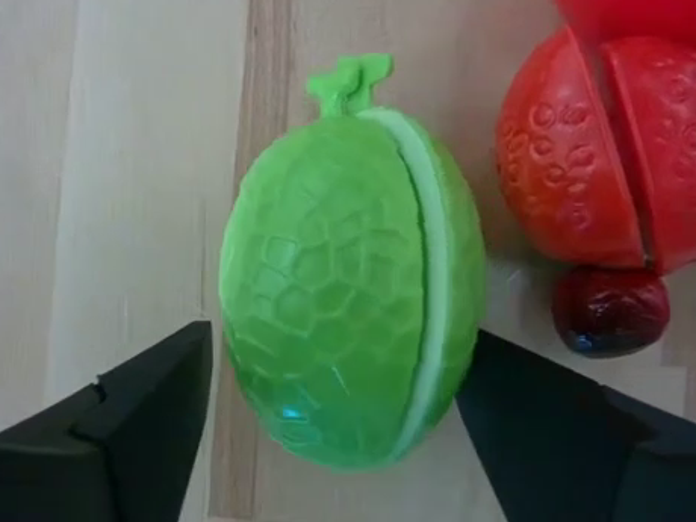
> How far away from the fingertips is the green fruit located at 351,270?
Around 3.5 centimeters.
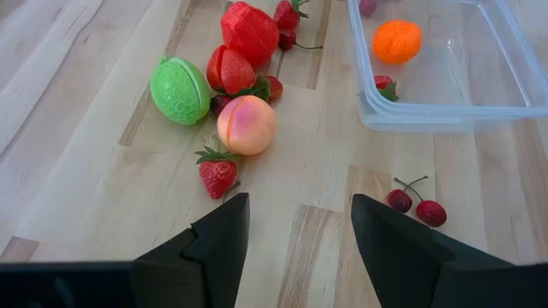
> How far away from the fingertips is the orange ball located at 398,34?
Around 26.5 centimeters.
